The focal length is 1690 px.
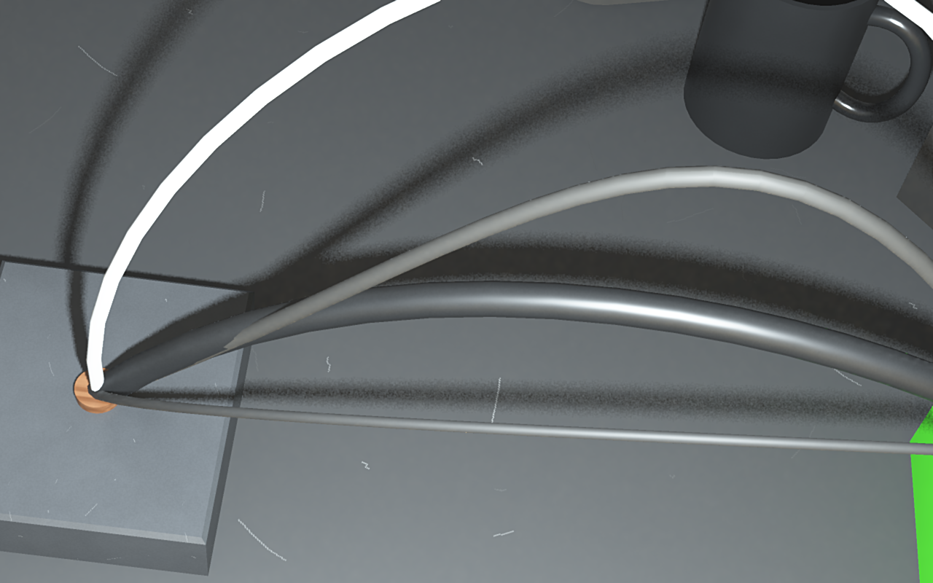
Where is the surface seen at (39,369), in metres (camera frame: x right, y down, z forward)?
(-0.179, 0.033, 0.707)

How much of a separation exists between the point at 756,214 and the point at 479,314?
0.265m

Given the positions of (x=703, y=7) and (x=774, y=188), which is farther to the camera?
(x=703, y=7)

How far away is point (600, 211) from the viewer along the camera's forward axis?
82.4cm

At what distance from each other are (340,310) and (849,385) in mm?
274

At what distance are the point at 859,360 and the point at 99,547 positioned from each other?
311 millimetres

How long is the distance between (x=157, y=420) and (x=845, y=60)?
365mm

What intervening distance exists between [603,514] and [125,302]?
0.744 feet

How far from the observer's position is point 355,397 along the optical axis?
2.469ft

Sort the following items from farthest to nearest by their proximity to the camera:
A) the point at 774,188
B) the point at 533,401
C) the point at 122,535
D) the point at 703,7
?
the point at 703,7
the point at 533,401
the point at 122,535
the point at 774,188

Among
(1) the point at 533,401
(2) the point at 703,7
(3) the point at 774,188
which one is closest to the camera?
(3) the point at 774,188

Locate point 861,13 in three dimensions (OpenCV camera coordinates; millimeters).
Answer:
(182, -128, 776)

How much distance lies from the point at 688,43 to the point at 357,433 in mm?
296

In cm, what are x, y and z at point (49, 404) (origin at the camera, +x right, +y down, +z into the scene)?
(-17.2, 4.7, 69.8)

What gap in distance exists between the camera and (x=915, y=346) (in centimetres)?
79.7

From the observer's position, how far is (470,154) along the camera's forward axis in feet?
2.744

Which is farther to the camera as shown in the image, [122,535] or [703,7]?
[703,7]

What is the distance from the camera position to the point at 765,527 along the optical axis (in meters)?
0.736

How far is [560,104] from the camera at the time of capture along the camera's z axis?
0.860 m

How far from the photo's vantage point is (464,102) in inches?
33.66

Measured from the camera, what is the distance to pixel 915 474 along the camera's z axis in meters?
0.750

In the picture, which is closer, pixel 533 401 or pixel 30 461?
pixel 30 461

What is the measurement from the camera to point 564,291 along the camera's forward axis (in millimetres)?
602
